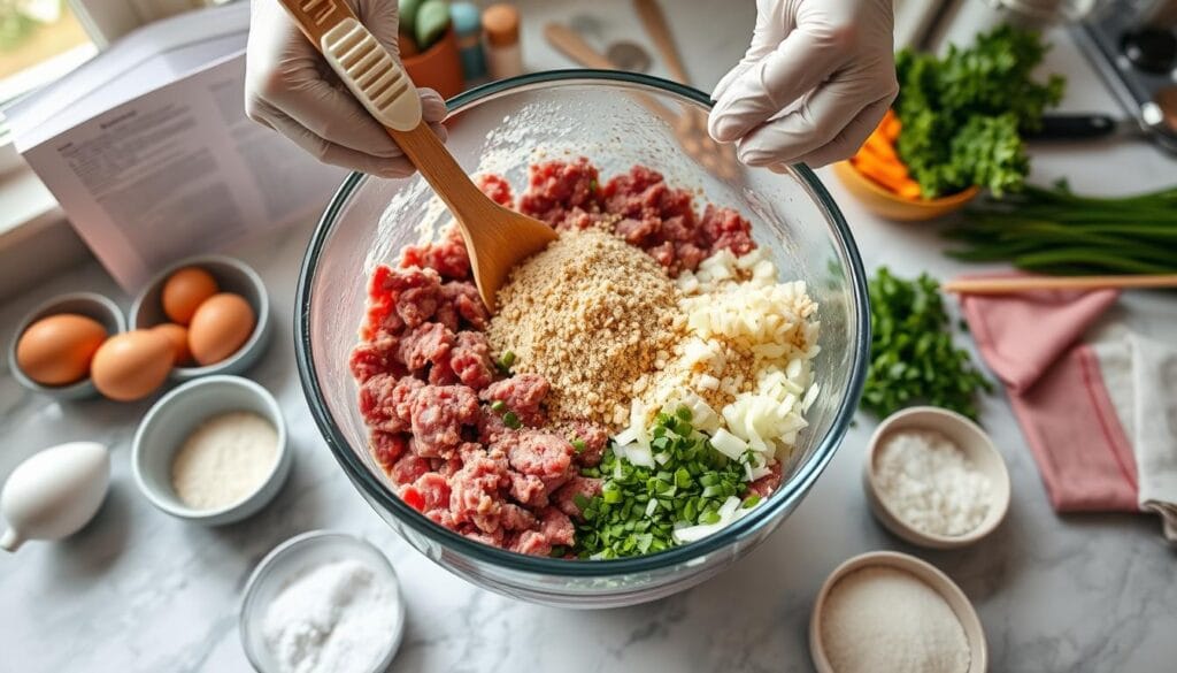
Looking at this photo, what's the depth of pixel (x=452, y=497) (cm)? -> 54.0 centimetres
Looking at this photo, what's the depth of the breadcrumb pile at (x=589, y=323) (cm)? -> 56.8 centimetres
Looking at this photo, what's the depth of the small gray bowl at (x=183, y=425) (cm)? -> 65.2 centimetres
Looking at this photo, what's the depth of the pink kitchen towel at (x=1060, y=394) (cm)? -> 70.2 centimetres
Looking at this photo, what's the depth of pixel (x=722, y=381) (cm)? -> 57.1 centimetres
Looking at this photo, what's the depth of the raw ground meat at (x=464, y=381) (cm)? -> 56.8 centimetres
